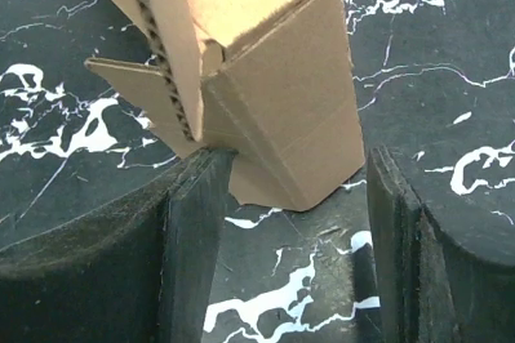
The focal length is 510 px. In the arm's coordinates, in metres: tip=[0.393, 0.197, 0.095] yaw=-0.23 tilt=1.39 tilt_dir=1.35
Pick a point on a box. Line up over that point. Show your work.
Box: pixel (244, 18)
Spot straight below the gripper: (293, 157)
Gap right in the picture ≈ -0.006 m
Gap up in the picture ≈ 0.003 m
Picture right, in the arm's axes = (cos(yaw), sin(yaw)) = (cos(-0.23), sin(-0.23)) = (0.974, -0.228)
Picture up, in the arm's axes = (-sin(yaw), cos(yaw)) = (0.228, 0.974)
Move = gap right × picture right + gap up × picture up = -0.006 × (0.974, -0.228) + 0.003 × (0.228, 0.974) = (-0.005, 0.004) m
New position = tip + move = (0.393, 0.197) + (-0.005, 0.004) = (0.388, 0.201) m
Distance to move = √((-0.005)² + 0.004²) = 0.006 m
Already lined up (within 0.02 m)? 0.006 < 0.02, so yes
